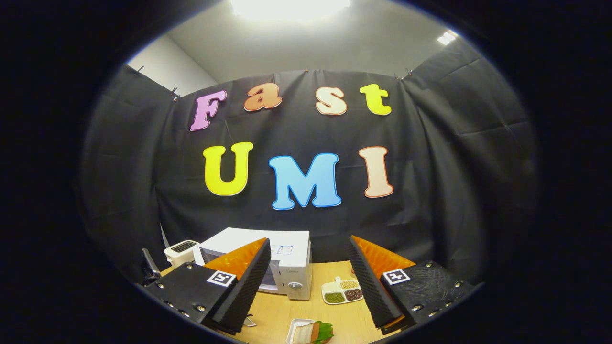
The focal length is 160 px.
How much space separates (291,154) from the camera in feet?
2.424

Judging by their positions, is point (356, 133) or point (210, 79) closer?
point (356, 133)

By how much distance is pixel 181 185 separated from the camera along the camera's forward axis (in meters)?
0.683

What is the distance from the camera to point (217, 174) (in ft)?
2.280

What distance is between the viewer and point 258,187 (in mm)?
720

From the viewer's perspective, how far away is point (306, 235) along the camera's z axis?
1.876ft

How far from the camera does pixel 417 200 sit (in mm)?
673

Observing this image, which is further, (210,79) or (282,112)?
(210,79)

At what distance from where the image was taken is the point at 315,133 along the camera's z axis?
749 mm

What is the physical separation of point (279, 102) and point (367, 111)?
0.505 m

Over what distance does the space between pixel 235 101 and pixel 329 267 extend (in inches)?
44.57

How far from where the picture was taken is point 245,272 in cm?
7.7

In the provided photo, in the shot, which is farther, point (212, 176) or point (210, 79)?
point (210, 79)

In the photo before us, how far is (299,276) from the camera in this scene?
1.155 feet

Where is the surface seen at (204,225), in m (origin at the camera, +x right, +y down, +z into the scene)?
(-0.588, 0.327, 0.683)

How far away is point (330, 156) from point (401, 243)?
2.318 ft

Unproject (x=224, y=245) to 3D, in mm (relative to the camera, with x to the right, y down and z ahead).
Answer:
(-287, 277, 420)

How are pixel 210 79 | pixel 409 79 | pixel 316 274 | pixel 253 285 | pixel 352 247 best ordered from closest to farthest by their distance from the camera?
pixel 253 285
pixel 352 247
pixel 316 274
pixel 409 79
pixel 210 79

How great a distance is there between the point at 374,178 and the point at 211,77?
2.586 metres

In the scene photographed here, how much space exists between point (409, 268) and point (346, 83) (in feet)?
3.358

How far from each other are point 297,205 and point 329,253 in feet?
1.138

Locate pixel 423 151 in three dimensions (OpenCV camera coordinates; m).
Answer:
(0.670, -0.155, 0.682)

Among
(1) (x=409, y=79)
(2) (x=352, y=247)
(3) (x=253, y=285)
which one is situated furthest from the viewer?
(1) (x=409, y=79)
